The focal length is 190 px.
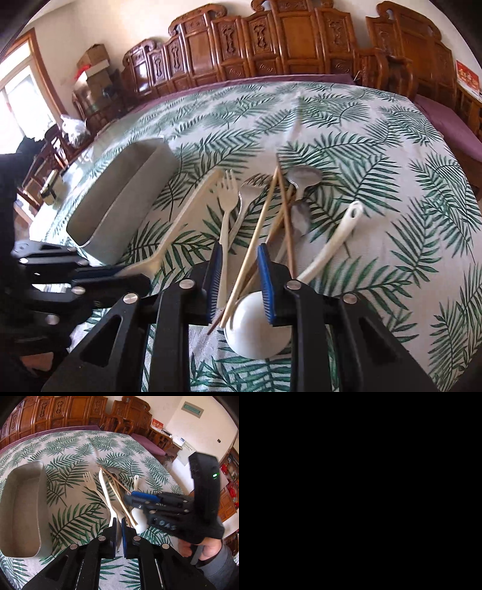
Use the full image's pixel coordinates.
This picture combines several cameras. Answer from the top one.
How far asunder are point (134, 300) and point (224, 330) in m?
0.087

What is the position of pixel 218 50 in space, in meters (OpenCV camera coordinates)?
(-0.147, -1.055, 0.952)

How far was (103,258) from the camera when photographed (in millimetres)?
179

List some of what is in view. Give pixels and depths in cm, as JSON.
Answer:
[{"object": "chopsticks", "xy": [259, 223], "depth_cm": 17.9}, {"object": "tablecloth", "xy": [377, 135], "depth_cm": 23.3}]

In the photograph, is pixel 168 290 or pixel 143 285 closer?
pixel 168 290

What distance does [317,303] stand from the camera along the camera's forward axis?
0.063 metres

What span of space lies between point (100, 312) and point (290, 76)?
119.3 centimetres

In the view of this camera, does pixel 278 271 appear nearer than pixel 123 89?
Yes

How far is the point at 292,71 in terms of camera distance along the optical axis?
0.890 m

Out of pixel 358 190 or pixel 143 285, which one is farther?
pixel 358 190

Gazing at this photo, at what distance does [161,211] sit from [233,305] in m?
0.161

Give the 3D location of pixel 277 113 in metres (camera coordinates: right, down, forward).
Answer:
(0.074, -0.180, 0.334)

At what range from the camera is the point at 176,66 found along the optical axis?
112.4 cm

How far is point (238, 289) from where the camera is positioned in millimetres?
140

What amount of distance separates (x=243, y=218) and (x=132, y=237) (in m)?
0.151

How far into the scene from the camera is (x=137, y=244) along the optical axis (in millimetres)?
208

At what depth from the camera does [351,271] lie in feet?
0.434

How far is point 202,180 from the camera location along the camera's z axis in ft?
0.811
